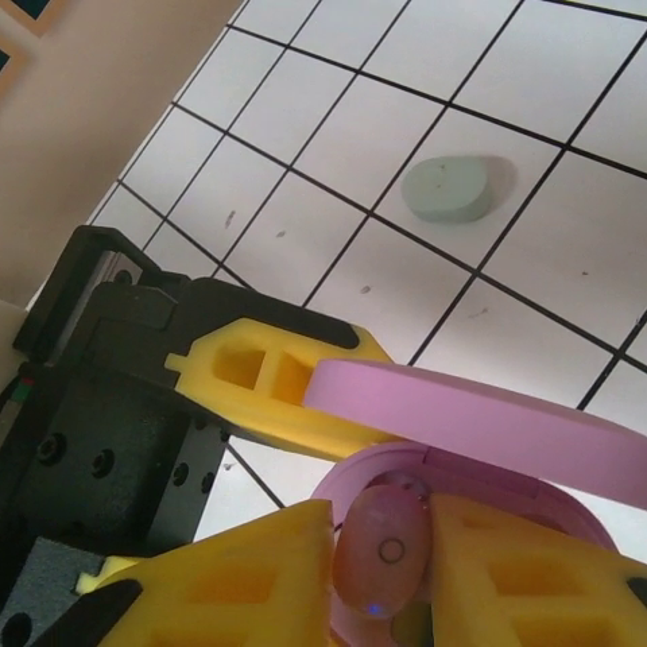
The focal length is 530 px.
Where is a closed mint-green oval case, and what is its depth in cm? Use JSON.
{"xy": [448, 189], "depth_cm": 34.2}
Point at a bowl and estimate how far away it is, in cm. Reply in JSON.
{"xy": [531, 502], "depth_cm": 9.4}
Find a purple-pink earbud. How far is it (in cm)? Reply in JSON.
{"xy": [384, 550], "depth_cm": 8.1}
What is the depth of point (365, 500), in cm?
8.4
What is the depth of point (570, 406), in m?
0.294
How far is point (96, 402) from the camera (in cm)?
11.6
